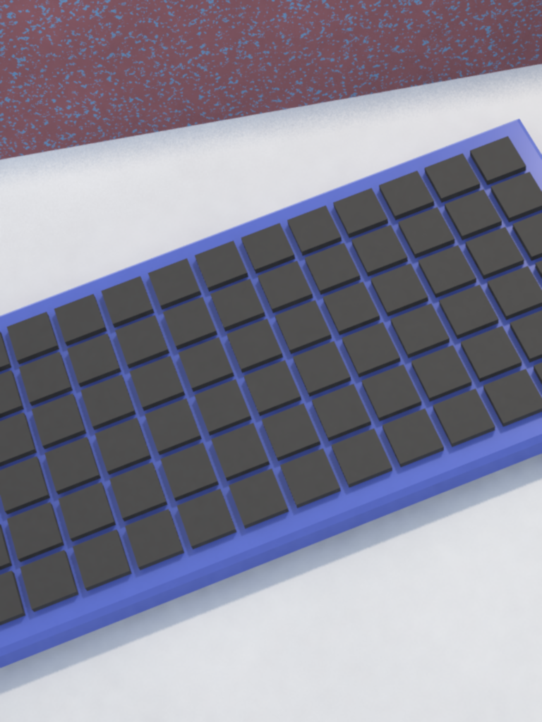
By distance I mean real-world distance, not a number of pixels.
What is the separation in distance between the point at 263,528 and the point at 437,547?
0.060 metres

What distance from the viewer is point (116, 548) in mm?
422

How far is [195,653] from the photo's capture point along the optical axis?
1.372 ft

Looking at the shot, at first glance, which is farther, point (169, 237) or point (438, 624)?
point (169, 237)

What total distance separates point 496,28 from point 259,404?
1.061 feet

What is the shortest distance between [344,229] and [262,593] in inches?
5.60

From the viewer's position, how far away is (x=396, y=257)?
463 mm

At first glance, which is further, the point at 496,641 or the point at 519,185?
the point at 519,185

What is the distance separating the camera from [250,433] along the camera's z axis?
43.6cm

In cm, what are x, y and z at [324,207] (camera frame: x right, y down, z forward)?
(2.0, -5.9, 47.8)

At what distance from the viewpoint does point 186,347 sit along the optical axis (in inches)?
18.09

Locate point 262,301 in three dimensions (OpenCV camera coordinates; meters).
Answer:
(-0.003, -0.022, 0.465)

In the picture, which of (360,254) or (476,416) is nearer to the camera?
(476,416)

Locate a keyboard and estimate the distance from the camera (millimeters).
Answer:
(269, 388), 443 millimeters

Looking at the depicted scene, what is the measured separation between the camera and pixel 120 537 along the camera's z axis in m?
0.427

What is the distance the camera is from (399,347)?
44.8cm

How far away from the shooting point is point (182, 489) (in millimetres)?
429

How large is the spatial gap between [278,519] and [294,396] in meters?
0.046
